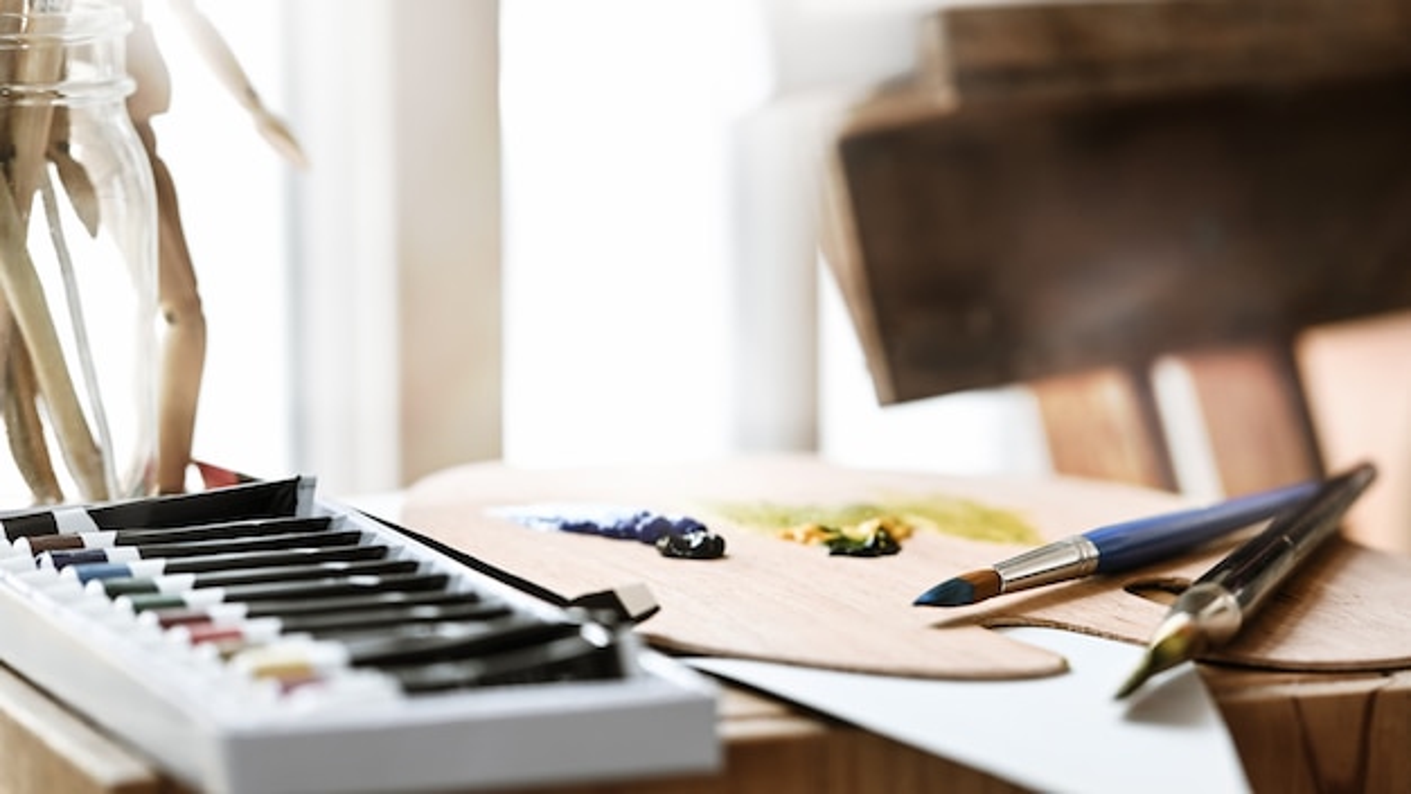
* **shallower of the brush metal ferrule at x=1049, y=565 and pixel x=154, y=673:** Pixel x=154, y=673
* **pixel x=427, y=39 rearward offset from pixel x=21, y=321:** 0.31m
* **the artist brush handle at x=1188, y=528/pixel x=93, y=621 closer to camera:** Pixel x=93, y=621
